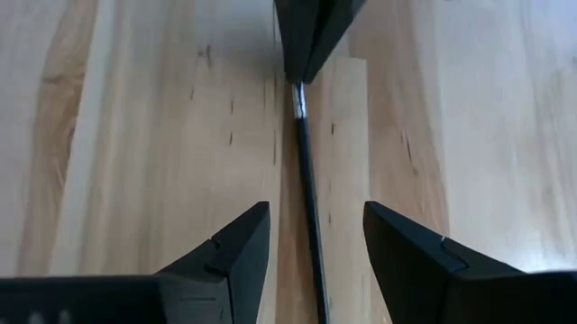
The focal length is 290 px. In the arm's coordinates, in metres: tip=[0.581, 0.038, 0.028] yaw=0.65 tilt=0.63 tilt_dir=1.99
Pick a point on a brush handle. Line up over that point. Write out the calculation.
Brush handle: pixel (307, 207)
Going straight down, the gripper lands at: (308, 215)
Error right in the image ≈ -0.001 m
Error up in the image ≈ 0.003 m
Image right, in the arm's axes = (cos(yaw), sin(yaw)) = (cos(0.65), sin(0.65)) = (0.796, 0.605)
Image up, in the arm's axes = (-sin(yaw), cos(yaw)) = (-0.605, 0.796)
Move = error right × image right + error up × image up = -0.001 × (0.796, 0.605) + 0.003 × (-0.605, 0.796) = (-0.003, 0.002) m
New position = tip + move = (0.581, 0.038) + (-0.003, 0.002) = (0.578, 0.040) m
Length of the move = √((-0.003)² + 0.002²) = 0.004 m
Lined up before moving (within 0.02 m)? 0.004 < 0.02, so yes
